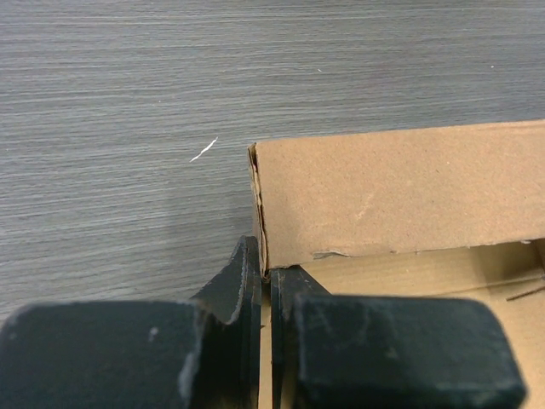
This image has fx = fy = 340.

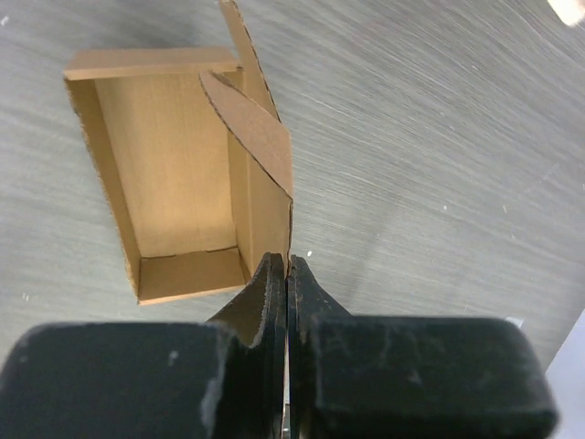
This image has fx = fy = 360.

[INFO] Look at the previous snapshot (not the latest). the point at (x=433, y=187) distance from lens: 11.9 cm.
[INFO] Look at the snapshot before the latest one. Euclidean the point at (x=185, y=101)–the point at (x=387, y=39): 17.8 cm.
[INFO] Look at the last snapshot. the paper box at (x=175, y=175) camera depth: 29.0 cm.
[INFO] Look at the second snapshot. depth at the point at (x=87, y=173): 28.7 cm.
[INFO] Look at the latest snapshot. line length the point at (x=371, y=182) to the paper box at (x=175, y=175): 19.6 cm.
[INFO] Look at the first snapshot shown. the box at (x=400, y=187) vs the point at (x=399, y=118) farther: The point at (x=399, y=118).
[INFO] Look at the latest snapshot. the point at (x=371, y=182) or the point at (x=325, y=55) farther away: The point at (x=371, y=182).
